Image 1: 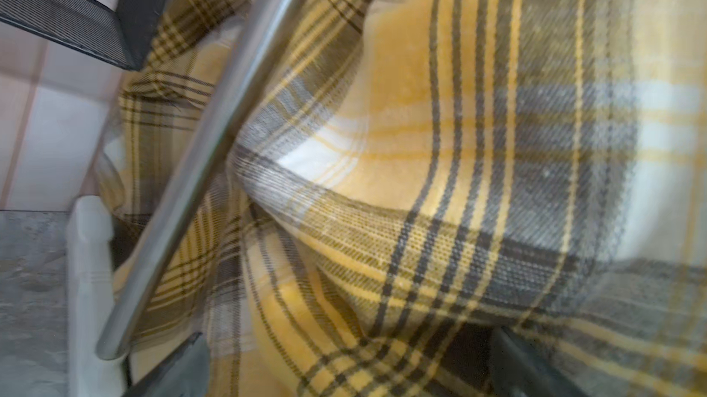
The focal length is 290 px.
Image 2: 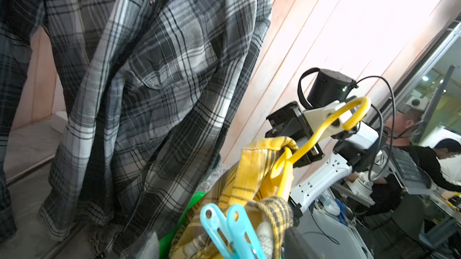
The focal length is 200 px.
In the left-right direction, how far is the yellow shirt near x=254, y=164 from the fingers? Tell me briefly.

Approximately 0.040m to the right.

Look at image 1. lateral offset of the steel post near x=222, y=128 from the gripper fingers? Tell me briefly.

Best guess: 0.073m to the left.

